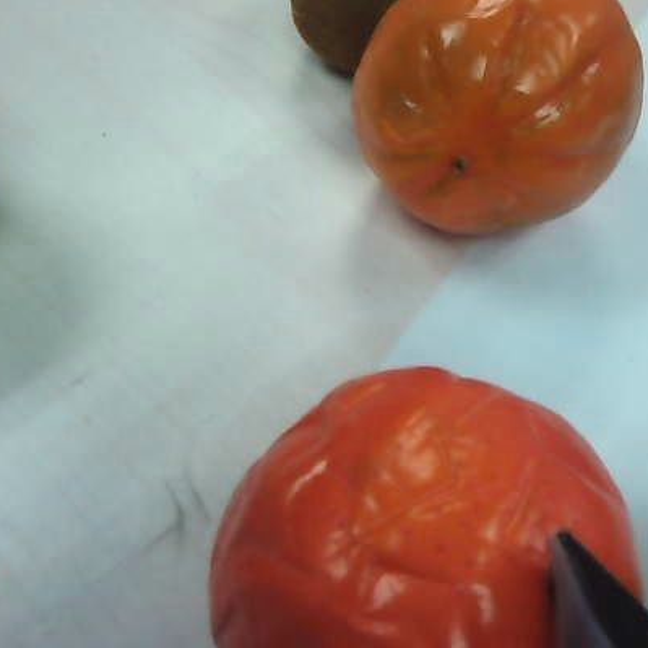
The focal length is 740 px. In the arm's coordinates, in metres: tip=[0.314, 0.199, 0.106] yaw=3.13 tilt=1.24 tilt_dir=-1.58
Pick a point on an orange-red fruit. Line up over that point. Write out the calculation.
Orange-red fruit: pixel (419, 518)
Spot straight below the gripper: (271, 587)
Offset right in the image ≈ 0.022 m
Offset up in the image ≈ 0.009 m
Image right, in the arm's axes = (cos(yaw), sin(yaw)) = (cos(3.13), sin(3.13)) = (-1.000, 0.012)
Image up, in the arm's axes = (-sin(yaw), cos(yaw)) = (-0.012, -1.000)
Move = offset right × image right + offset up × image up = 0.022 × (-1.000, 0.012) + 0.009 × (-0.012, -1.000) = (-0.022, -0.009) m
Target = tip + move = (0.314, 0.199) + (-0.022, -0.009) = (0.292, 0.190) m
Length of the move = √((-0.022)² + (-0.009)²) = 0.024 m
Lined up already (within 0.02 m)? 0.024 ≥ 0.02, so no
